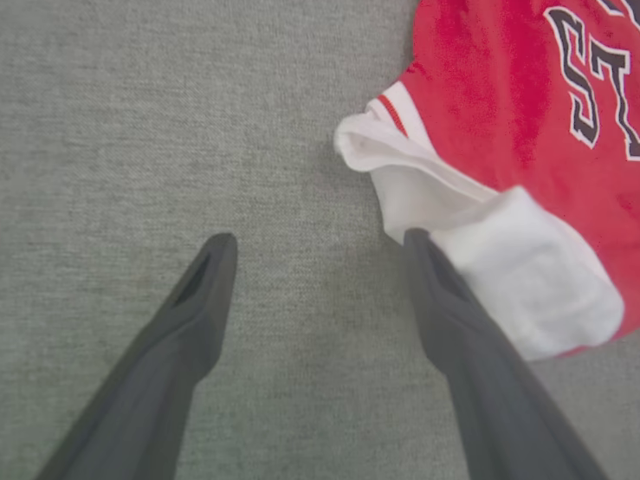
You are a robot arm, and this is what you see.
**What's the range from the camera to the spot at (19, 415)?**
12.8 cm

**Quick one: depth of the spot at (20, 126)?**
14.1 cm

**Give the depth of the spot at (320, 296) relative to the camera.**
15.4 cm

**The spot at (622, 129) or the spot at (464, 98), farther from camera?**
The spot at (622, 129)

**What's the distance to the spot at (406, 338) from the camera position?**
16.0 cm

